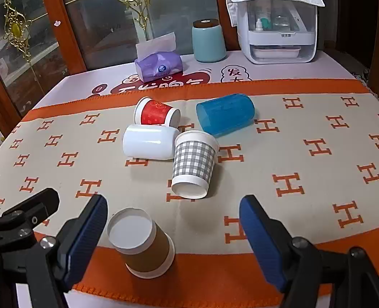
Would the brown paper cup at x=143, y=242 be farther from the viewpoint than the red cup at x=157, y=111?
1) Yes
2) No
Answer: 2
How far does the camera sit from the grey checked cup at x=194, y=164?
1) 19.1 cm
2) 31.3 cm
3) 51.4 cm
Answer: 2
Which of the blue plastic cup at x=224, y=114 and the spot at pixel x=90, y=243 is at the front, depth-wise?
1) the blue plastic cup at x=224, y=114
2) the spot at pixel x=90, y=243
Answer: 2
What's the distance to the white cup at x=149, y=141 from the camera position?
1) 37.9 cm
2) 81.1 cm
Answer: 1
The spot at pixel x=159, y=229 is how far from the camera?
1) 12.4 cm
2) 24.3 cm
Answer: 2
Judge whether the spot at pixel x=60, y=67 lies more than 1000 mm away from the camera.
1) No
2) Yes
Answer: 2
